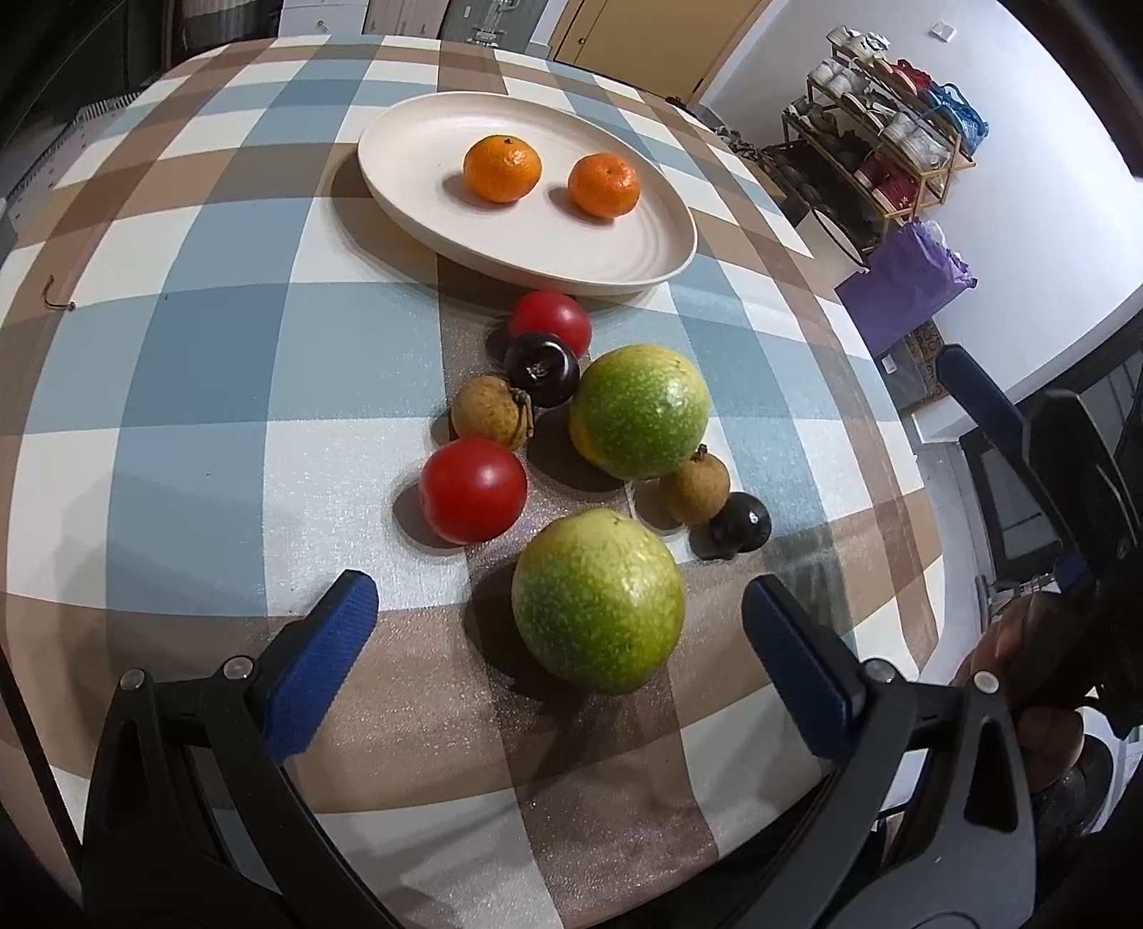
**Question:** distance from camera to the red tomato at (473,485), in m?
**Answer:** 0.136 m

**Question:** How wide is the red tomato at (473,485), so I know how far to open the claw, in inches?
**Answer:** 1.4 in

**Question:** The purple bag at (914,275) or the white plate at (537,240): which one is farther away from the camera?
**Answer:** the purple bag

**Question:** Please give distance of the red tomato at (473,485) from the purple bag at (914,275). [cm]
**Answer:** 164.6 cm

